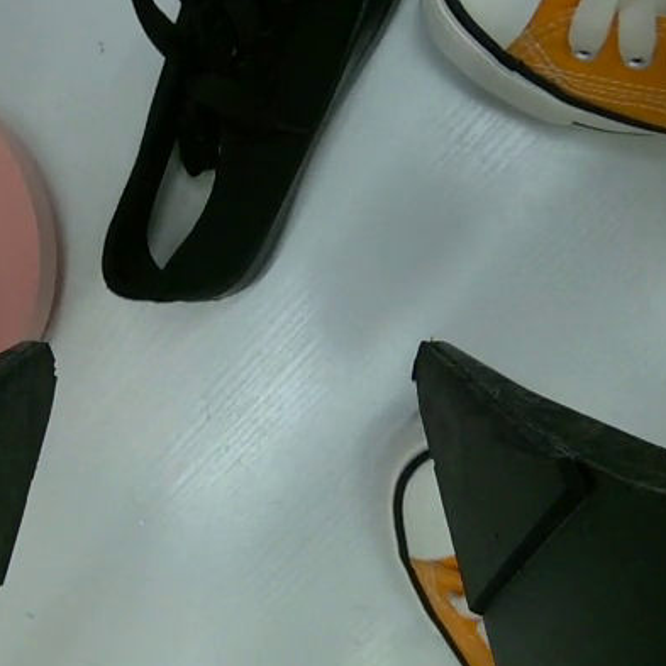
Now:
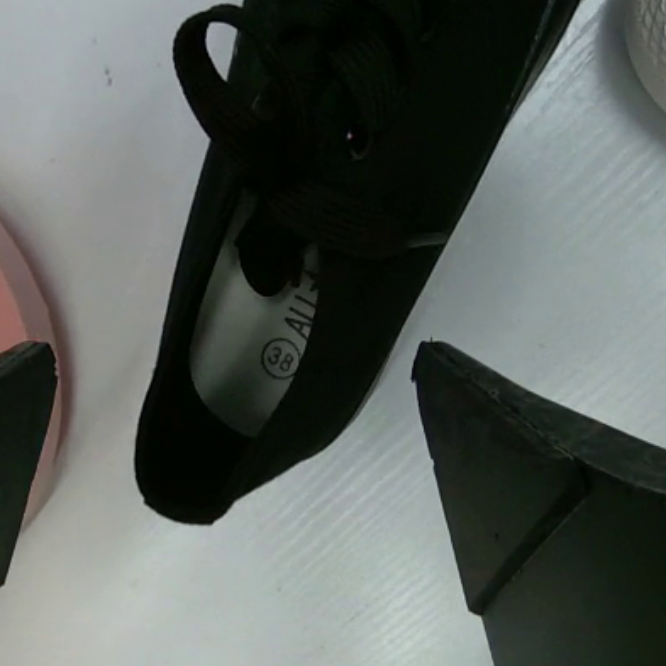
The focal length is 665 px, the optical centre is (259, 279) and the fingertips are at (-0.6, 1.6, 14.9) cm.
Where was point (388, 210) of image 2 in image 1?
[265, 103]
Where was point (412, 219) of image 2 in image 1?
[285, 113]
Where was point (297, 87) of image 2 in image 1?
[199, 17]
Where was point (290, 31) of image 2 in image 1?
out of view
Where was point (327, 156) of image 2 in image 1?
[220, 59]
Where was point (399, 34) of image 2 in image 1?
out of view
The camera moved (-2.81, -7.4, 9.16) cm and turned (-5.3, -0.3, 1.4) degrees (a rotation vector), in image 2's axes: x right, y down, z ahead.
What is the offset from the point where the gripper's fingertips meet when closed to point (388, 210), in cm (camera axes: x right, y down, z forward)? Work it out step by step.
In image 1: (265, 103)
Lens distortion: small
With the camera's turn undone = (265, 103) rotated by (5.3, 0.3, -1.4) degrees = (264, 35)
Parallax in y = 35 - 210 = -175 px
Pixels from centre = 35 - 279 = -244 px
Depth = (focal length * move down - pixels from centre * move ahead) / parallax = (665 * (-7.4) - (-244) * 9.16) / (-175) = (-4921 - (-2235.04)) / (-175) = -2685.96 / (-175) = 15.3 cm
Right of the camera = (x - centre x) * depth / focal length = (388 - 259) * 15.3 / 665 = 3.0 cm
Down from the camera = (y - centre y) * depth / focal length = (210 - 279) * 15.3 / 665 = -1.6 cm
Offset = (right, down, depth) - fingertips = (3.0, -1.6, 15.3) - (-0.6, 1.6, 14.9) = (3.6, -3.2, 0.4) cm
If I closed now, would that point be between the fingertips? no
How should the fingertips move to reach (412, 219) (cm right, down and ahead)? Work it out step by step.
In image 1: (285, 113)
Lens distortion: small
With the camera's turn undone = (285, 113) rotated by (5.3, 0.3, -1.4) degrees = (284, 45)
Parallax in y = 45 - 219 = -174 px
Pixels from centre = 45 - 279 = -234 px
Depth = (focal length * move down - pixels from centre * move ahead) / parallax = (665 * (-7.4) - (-234) * 9.16) / (-174) = (-4921 - (-2143.44)) / (-174) = -2777.56 / (-174) = 16.0 cm
Right of the camera = (x - centre x) * depth / focal length = (412 - 259) * 16.0 / 665 = 3.7 cm
Down from the camera = (y - centre y) * depth / focal length = (219 - 279) * 16.0 / 665 = -1.4 cm
Offset = (right, down, depth) - fingertips = (3.7, -1.4, 16.0) - (-0.6, 1.6, 14.9) = (4.3, -3.0, 1.1) cm
If I closed now, would that point be between the fingertips? no
